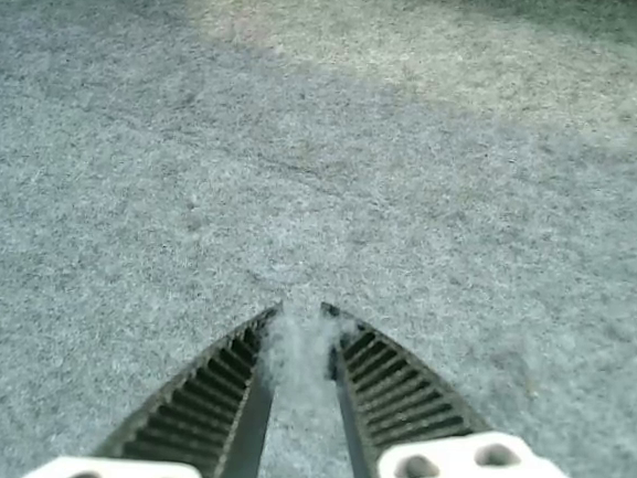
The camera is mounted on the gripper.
So how far is the spot at pixel column 157, row 348 from the spot at pixel column 274, row 237 (cm)? 7.0
What's the z-distance of the spot at pixel column 274, row 237 from the camera (cm)? 23.1
Which one is farther, camera-wise: the spot at pixel column 617, row 107 or the spot at pixel column 157, row 348? spot at pixel column 617, row 107
If I'm looking through this camera, how far away is the spot at pixel column 303, row 168 (cm)? 25.0
I want to know how far the spot at pixel column 51, row 233 is from the camera. I need it in cm. 24.4
What is the distance between the camera and the spot at pixel column 308, row 145 (cm)? 25.8
distance from the spot at pixel column 308, row 145 to the spot at pixel column 303, row 168 (cm)? 1.5
I want to know how far the spot at pixel column 51, row 233 is from the spot at pixel column 22, row 284. I need it in cm. 2.8
